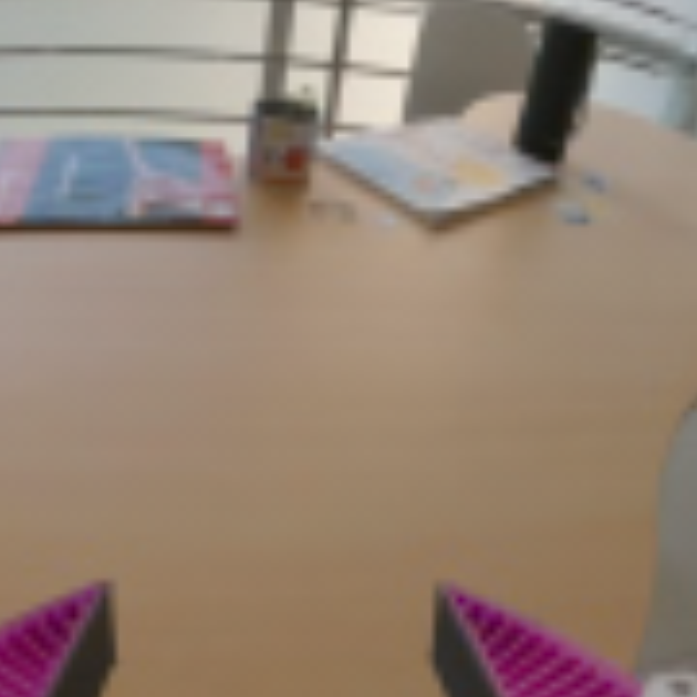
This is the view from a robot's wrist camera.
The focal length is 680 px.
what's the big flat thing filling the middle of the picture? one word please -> table
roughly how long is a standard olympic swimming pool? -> it's 50 metres long.
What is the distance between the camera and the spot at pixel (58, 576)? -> 0.33 metres
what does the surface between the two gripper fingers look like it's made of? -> it looks like light brown wood or a wood-effect finish.
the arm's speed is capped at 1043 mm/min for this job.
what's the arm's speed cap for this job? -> the arm's speed is capped at 1043 mm/min.
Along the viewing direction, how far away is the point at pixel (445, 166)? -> 0.82 metres
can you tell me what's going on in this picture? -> a gripper with pink-purple ribbed fingers is held over a mostly clear surface, with a small container, some flat printed items and a dark upright object towards the far side.
